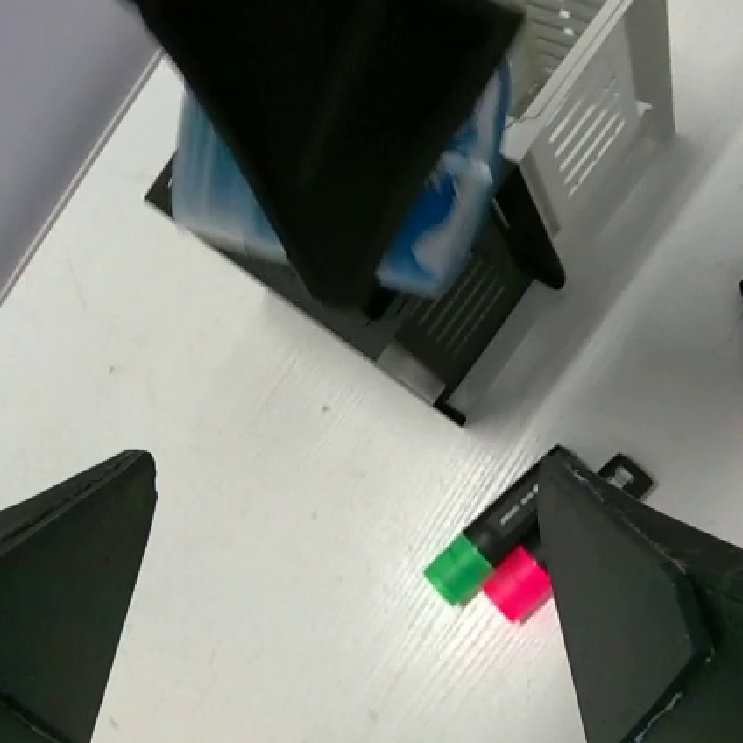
Would the gripper still be short of the pink cap at column 517, row 586 after advancing 0.039 m in the direction it points? Reply YES or NO. Answer: YES
How far across, left or right, is the green cap at column 456, row 573 from the jaws? Answer: My estimate is 0.054 m right.
How far must you still advance to be level with the green cap at column 456, row 573? Answer: It's 0.080 m.
